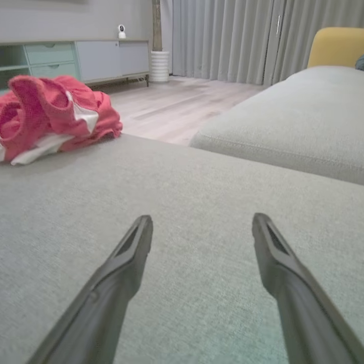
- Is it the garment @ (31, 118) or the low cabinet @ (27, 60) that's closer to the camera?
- The garment.
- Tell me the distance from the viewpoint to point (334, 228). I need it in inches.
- Roughly 8.1 in.
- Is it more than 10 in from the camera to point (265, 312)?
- No.
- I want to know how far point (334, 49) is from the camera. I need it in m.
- Roughly 2.236 m.
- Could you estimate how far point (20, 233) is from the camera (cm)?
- Roughly 21.3 cm.
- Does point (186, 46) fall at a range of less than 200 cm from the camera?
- No.
